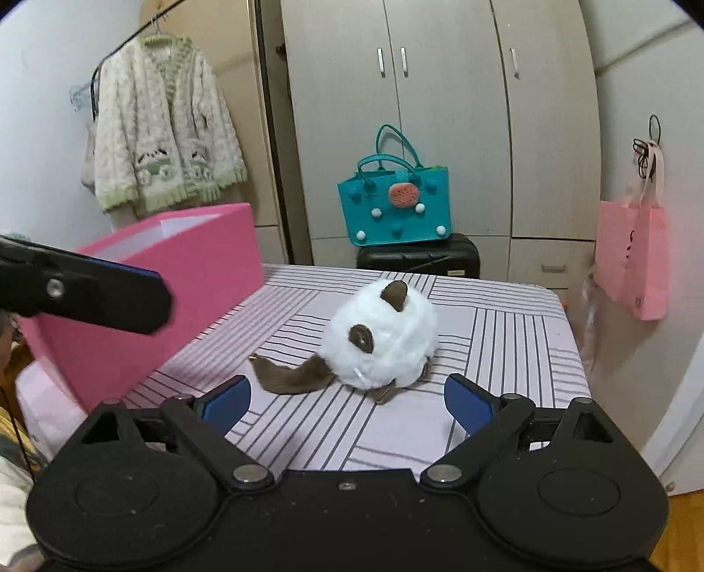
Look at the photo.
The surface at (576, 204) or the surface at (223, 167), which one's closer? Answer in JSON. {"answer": "surface at (576, 204)"}
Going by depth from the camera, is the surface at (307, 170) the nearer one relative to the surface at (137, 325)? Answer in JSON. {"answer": false}
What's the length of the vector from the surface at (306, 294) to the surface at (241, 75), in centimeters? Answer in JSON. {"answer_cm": 111.5}
